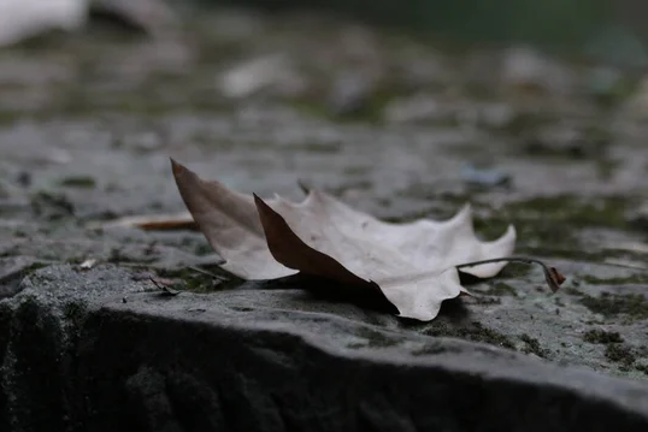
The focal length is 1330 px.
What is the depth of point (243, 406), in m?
0.379
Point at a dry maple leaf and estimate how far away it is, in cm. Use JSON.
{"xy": [341, 244], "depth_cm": 46.1}
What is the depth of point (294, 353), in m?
0.375
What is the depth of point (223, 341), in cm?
38.3
